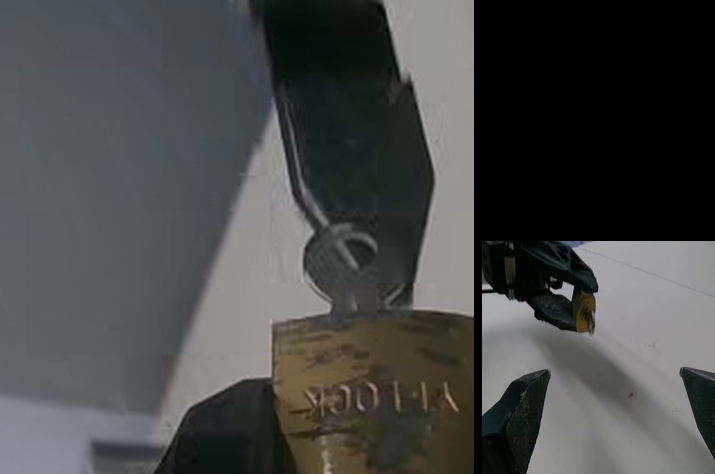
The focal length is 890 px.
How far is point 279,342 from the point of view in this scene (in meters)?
0.10

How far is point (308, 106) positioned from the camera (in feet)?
0.47

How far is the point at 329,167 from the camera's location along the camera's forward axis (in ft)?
0.43

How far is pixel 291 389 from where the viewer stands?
9.4cm

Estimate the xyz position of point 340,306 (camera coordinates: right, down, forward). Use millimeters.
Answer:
(13, 9, 113)

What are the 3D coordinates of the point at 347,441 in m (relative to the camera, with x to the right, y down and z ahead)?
(0.011, 0.021, 0.088)

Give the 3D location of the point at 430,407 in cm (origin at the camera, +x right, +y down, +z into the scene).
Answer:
(2.0, 1.8, 8.9)

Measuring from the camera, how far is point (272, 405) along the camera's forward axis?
0.09m

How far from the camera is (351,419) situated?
0.09m

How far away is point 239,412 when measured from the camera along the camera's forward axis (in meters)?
0.09

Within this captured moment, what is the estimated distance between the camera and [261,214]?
58.0 cm

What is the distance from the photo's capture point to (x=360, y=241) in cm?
12.2
